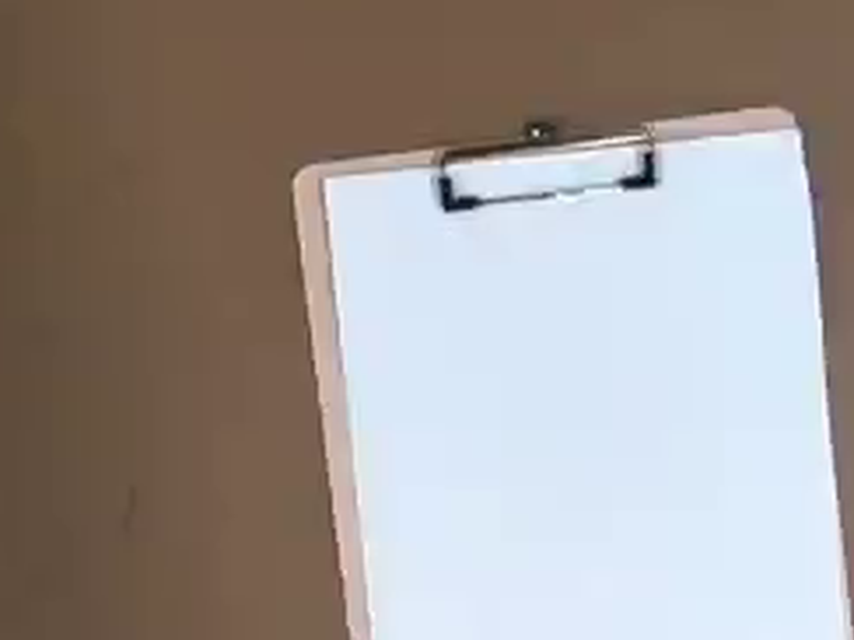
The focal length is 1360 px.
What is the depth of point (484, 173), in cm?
59.6
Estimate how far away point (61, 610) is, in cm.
60.7
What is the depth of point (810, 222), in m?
0.597
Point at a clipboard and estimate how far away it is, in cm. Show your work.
Position in the image: (561, 323)
Opposite edges: (335, 506), (832, 445)
Apparent span = √((832 − 335)² + (506 − 445)²) = 501 px
Real span ≈ 22.2 cm
Depth = focal length × real span / apparent span = 1360 × 22.2 / 501 = 60.3 cm
